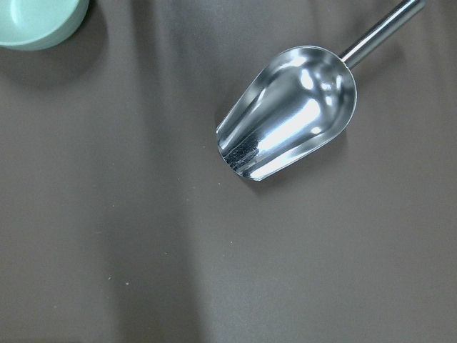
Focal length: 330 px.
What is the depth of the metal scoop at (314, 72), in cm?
31.5
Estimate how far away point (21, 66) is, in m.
0.36
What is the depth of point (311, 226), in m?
0.35
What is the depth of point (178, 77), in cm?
35.5
